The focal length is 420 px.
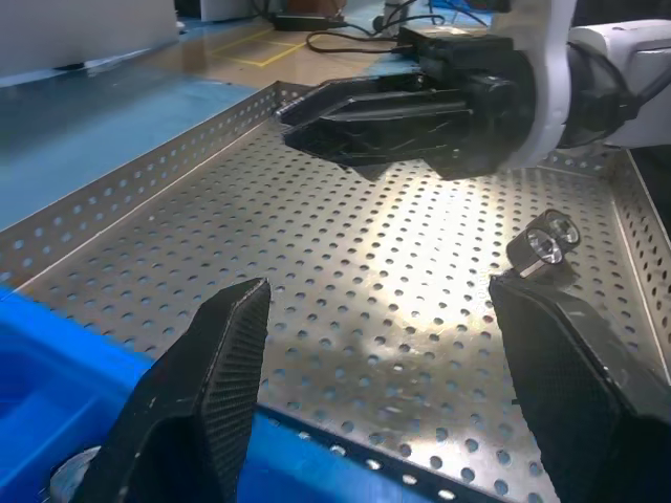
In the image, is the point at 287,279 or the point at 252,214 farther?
the point at 252,214

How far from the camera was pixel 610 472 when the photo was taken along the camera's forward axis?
62 mm

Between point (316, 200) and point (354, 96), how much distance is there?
0.201m

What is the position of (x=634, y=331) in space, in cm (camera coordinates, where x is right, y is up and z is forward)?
(19.6, -5.2, 26.5)

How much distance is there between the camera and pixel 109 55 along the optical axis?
703mm

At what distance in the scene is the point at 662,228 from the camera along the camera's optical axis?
308 millimetres

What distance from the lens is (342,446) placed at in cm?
20.2

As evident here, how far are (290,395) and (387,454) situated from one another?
59 mm

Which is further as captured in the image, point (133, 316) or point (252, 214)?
point (252, 214)

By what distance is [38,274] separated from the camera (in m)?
0.298

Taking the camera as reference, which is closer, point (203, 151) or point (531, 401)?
point (531, 401)

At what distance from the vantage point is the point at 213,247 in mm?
330

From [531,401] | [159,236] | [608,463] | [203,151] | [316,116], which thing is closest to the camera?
[608,463]

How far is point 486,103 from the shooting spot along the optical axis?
18.0cm

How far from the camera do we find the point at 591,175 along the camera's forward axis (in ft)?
1.454

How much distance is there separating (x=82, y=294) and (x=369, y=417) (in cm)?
21.4

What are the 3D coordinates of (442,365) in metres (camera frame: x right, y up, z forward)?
(0.064, -0.066, 0.242)

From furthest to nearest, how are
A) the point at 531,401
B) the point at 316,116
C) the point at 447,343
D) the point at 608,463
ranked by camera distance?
the point at 447,343, the point at 316,116, the point at 531,401, the point at 608,463

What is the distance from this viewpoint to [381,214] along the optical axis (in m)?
0.373

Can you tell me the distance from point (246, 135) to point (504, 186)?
303 millimetres

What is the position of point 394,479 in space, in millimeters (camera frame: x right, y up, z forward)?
(29, -107, 193)

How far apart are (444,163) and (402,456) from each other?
0.145 metres

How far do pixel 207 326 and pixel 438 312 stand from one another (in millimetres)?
222
